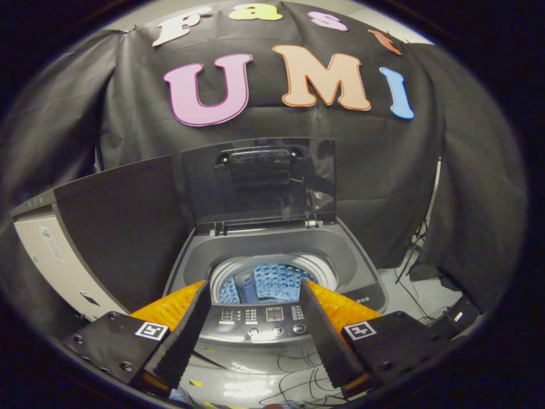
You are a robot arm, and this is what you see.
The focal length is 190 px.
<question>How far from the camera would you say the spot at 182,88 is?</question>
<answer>approx. 44.3 centimeters</answer>
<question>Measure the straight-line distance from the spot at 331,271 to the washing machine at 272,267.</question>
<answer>approx. 17.8 centimeters</answer>
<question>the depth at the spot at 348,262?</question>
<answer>approx. 32.0 centimeters</answer>
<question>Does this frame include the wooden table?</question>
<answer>no</answer>
